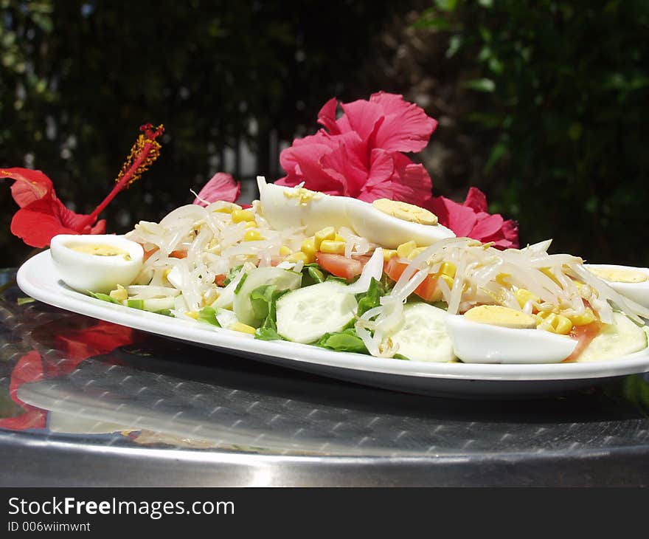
What gripper opening do I need for the hibiscus stamen seen at 131,167?
0.011m
The hibiscus stamen seen at 131,167 — how long is it?
0.073m
